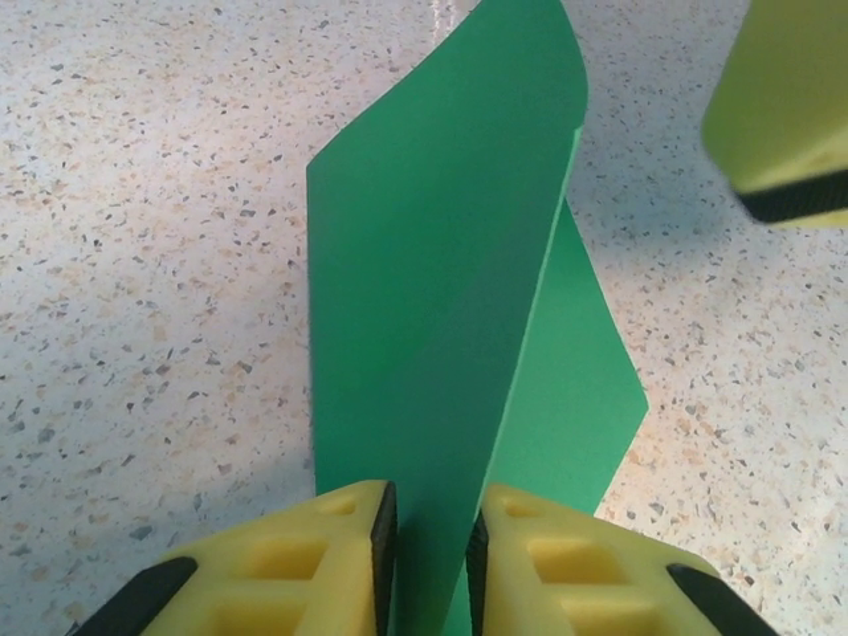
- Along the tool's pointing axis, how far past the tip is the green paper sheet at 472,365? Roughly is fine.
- Around 1 centimeter
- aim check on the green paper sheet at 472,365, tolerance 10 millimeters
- No
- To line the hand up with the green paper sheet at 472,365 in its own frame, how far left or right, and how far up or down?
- Right 7 millimeters, up 24 millimeters
